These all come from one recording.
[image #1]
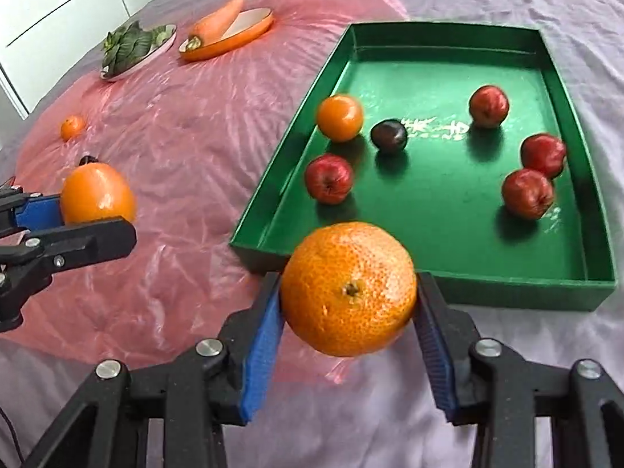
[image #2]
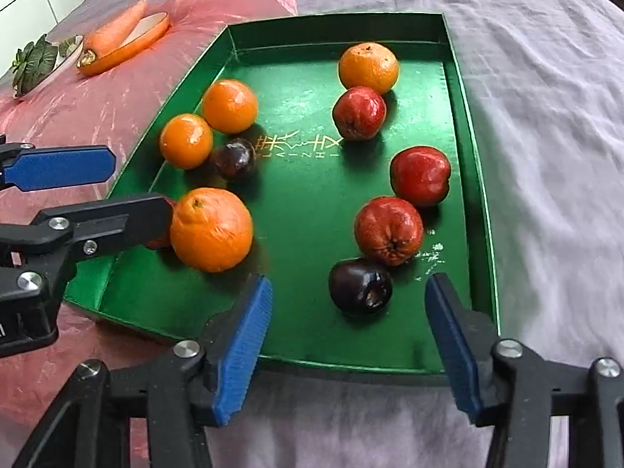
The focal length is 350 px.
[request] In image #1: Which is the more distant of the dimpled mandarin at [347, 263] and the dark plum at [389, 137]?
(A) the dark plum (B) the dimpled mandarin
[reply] (A) the dark plum
